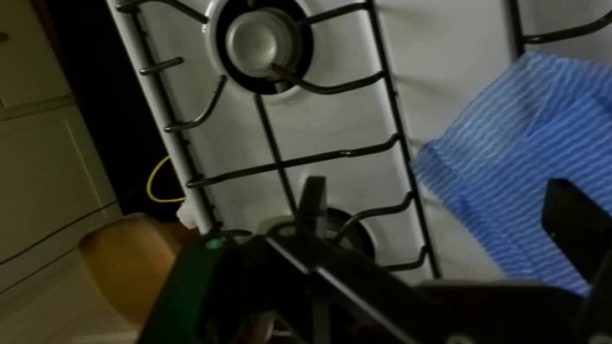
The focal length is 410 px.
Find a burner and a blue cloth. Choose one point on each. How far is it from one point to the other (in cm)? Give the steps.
Burner: at (262, 40), depth ≈ 37.2 cm
Blue cloth: at (596, 124), depth ≈ 28.5 cm
Difference across the image ≈ 26.8 cm
Depth difference = 37.2 − 28.5 = 8.7 cm
Total distance = √(difference across the image² + depth difference²) = √(26.8² + 8.7²) = 28.2 cm
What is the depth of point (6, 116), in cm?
142.6
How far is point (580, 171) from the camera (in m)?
0.300
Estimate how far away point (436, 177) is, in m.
0.360
